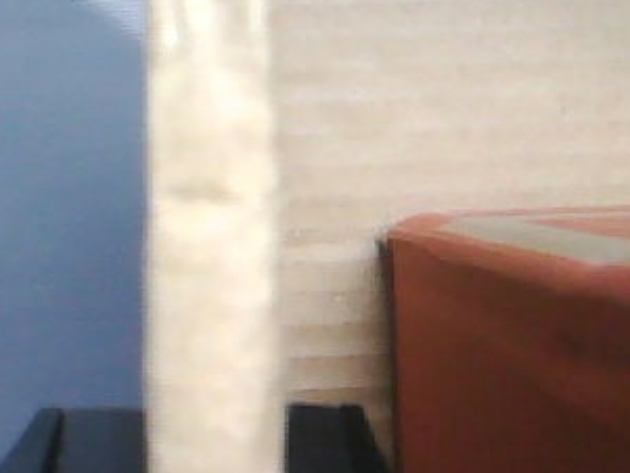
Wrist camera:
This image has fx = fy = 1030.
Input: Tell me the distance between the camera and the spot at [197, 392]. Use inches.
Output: 3.1 inches
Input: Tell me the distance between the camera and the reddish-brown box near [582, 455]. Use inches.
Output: 4.8 inches
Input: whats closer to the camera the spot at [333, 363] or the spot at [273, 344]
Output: the spot at [273, 344]
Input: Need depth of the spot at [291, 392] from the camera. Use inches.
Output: 10.2 inches
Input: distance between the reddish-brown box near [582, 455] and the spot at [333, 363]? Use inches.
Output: 5.5 inches
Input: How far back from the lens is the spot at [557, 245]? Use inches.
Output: 5.2 inches
